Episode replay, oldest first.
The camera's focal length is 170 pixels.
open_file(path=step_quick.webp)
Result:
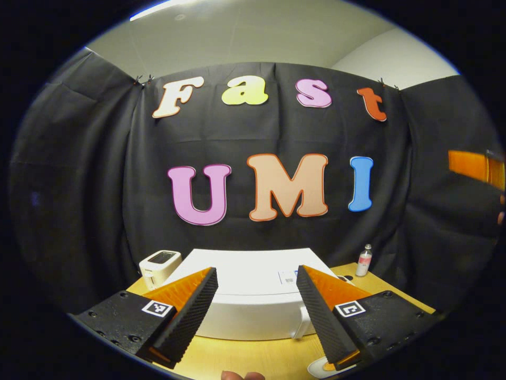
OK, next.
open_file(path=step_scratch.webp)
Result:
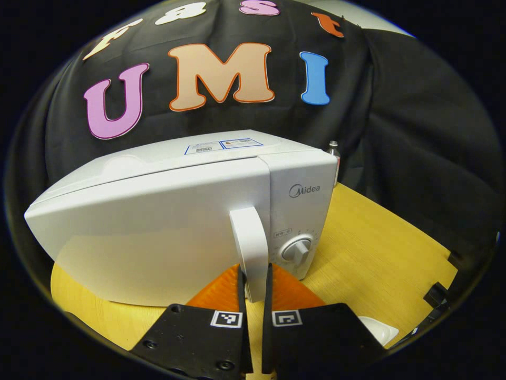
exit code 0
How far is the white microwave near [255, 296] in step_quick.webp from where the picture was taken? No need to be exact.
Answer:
about 11in
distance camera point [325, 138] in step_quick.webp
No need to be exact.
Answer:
about 29in
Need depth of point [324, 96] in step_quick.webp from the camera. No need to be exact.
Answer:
about 29in
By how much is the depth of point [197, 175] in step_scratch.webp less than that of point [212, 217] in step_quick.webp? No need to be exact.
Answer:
23in
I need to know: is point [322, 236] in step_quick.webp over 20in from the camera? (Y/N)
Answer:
Y
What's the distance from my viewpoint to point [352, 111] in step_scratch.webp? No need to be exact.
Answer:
about 25in
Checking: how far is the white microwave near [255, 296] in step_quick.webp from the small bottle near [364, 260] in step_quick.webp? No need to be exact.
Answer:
about 23in
